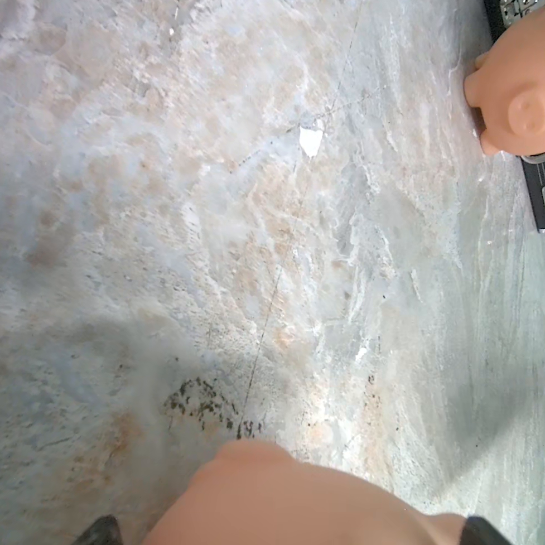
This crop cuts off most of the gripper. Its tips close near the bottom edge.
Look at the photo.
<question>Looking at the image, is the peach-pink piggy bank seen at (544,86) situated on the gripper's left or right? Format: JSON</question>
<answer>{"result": "right"}</answer>
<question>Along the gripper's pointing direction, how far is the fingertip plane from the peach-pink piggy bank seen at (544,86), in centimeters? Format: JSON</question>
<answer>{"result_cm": 28.4}</answer>
